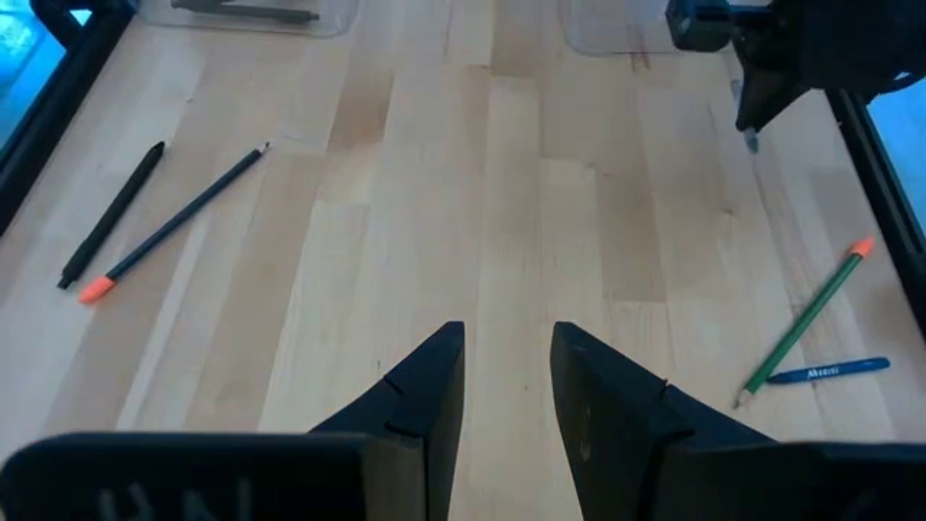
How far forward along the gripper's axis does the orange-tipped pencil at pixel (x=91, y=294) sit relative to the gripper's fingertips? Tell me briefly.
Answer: 21.9 centimeters along the approach axis.
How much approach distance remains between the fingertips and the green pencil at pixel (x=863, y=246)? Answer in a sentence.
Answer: I'd say 25.7 centimeters.
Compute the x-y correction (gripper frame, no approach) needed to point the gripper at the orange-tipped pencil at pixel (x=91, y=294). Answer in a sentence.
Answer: Go 29.0 centimeters left and 8.3 centimeters down.
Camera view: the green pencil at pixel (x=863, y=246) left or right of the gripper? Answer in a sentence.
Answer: It's right for the green pencil at pixel (x=863, y=246).
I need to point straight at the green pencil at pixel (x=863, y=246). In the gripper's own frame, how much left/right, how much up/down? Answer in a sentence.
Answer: Move 30.5 centimeters right and 5.7 centimeters down.
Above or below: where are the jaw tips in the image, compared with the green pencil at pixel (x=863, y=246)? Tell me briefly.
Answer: In the image, the jaw tips are below the green pencil at pixel (x=863, y=246).
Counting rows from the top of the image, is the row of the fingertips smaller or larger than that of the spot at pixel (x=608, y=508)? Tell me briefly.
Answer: The row number is smaller for the fingertips.
